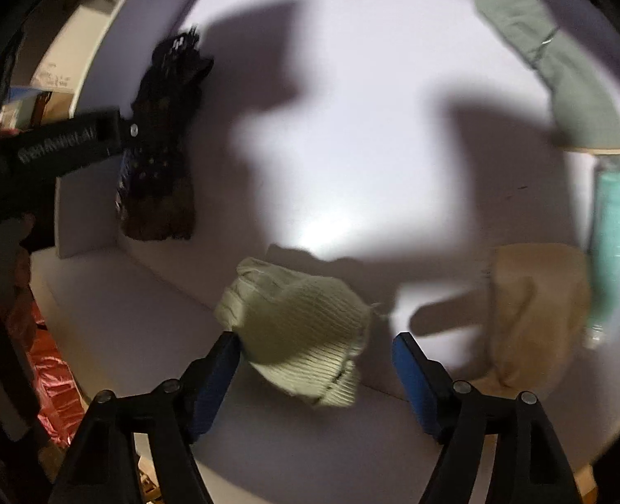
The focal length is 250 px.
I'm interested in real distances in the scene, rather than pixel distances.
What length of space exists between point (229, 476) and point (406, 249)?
0.140 m

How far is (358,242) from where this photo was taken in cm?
13.5

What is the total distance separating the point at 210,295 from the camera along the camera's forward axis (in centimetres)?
17.8

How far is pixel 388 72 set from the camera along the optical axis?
4.36 inches

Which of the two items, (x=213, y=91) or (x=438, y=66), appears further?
(x=213, y=91)

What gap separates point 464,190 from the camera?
0.111 m

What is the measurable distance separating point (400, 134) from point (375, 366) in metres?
0.135

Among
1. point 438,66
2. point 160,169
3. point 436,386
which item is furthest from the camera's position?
point 160,169

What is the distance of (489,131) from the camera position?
9.9 cm

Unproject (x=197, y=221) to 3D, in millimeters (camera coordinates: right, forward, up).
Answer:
(-81, 170, 22)

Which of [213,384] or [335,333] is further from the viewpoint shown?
[335,333]

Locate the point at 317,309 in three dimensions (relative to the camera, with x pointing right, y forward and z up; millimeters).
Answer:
(3, 110, -25)

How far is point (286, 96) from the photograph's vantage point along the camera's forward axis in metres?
0.133

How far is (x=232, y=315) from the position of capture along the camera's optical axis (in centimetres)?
12.3

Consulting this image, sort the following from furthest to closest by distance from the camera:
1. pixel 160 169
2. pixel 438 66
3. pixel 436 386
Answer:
pixel 160 169, pixel 438 66, pixel 436 386

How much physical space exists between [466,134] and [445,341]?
11.6 centimetres

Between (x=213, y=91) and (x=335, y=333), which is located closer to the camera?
(x=335, y=333)

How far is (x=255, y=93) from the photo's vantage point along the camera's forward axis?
0.139m

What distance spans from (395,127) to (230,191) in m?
0.107

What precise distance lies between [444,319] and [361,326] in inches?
2.08

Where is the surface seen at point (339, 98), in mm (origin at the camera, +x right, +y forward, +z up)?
(16, 123, 86)

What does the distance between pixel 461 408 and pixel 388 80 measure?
15.3 cm

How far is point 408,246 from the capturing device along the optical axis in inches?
4.96
